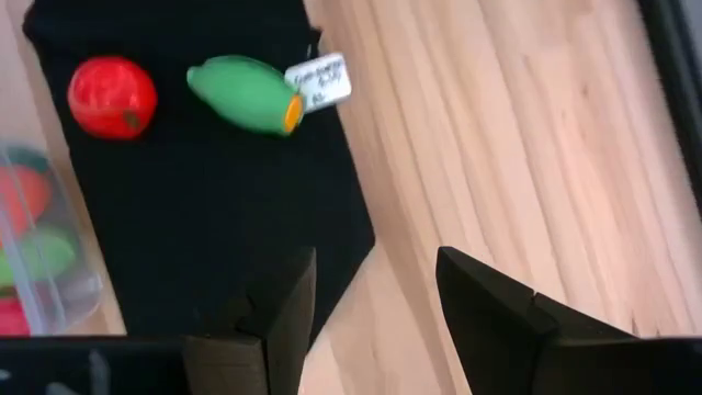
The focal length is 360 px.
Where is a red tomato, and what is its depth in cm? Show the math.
Location: (113, 97)
Opposite edges: (112, 56), (112, 138)
Span in the image = 138 - 56 = 82 px
Actual span: about 6.1 cm
Distance = focal length * actual span / span in the image = 360 * 6.1 / 82 = 26.8 cm
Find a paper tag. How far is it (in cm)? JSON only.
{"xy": [319, 82], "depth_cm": 29.6}
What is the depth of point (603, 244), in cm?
30.9
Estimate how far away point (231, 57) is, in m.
0.28
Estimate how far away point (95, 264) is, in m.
0.30
